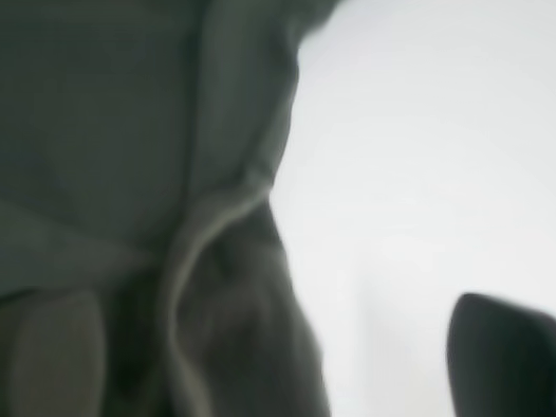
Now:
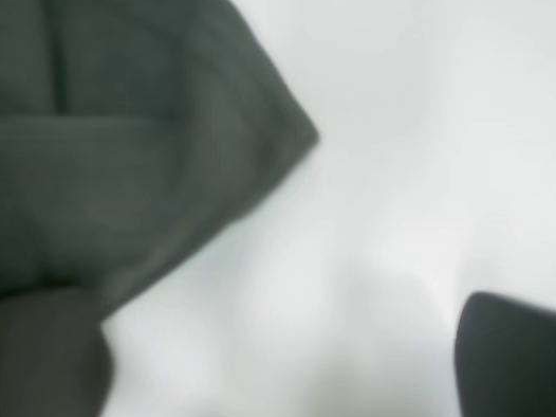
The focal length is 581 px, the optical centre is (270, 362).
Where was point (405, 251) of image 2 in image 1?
[415, 62]
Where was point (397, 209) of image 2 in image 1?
[411, 45]
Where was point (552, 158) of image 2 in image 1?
[478, 34]
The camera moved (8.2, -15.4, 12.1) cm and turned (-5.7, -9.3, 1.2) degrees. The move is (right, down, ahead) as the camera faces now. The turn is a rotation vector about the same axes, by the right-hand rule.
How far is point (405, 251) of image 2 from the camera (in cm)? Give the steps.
Match in image 1: (415, 62)
Lens distortion: small
Corrected for the turn = (415, 62) rotated by (5.7, 9.3, -1.2) degrees = (525, -41)
Parallax in y = -41 − 251 = -292 px
Pixels from centre = -41 − 362 = -403 px
Depth = (focal length × move down − pixels from centre × move ahead) / parallax = (581 × (-15.4) − (-403) × 12.1) / (-292) = (-8947.4 − (-4876.3)) / (-292) = -4071.1 / (-292) = 13.9 cm
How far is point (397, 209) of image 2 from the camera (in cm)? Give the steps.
Match in image 1: (411, 45)
Lens distortion: small
Corrected for the turn = (411, 45) rotated by (5.7, 9.3, -1.2) degrees = (521, -60)
Parallax in y = -60 − 209 = -269 px
Pixels from centre = -60 − 362 = -422 px
Depth = (focal length × move down − pixels from centre × move ahead) / parallax = (581 × (-15.4) − (-422) × 12.1) / (-269) = (-8947.4 − (-5106.2)) / (-269) = -3841.2 / (-269) = 14.3 cm
